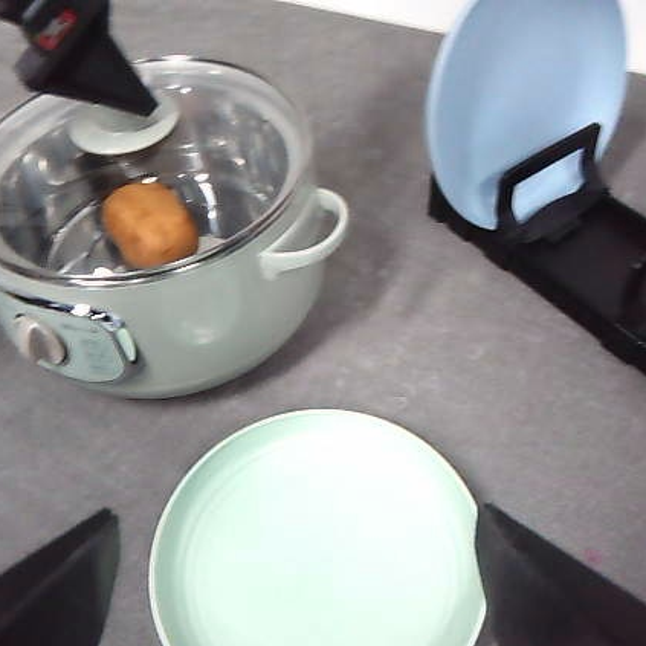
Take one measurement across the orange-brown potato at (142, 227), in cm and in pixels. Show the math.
Physical size ~ 6.0 cm
Opposite edges: (115, 243), (184, 205)
Size in pixels = sqrt((184 - 115)**2 + (243 - 205)**2) = 79 px
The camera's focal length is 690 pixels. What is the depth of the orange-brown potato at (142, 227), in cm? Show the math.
Distance from the camera = focal length * physical size / size in pixels = 690 * 6.0 / 79 = 52.4 cm
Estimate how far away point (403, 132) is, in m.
0.696
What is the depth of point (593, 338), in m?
0.518
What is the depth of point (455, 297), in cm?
55.5
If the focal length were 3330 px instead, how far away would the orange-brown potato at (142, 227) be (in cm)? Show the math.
Distance from the camera = focal length * physical size / size in pixels = 3330 * 6.0 / 79 = 252.9 cm
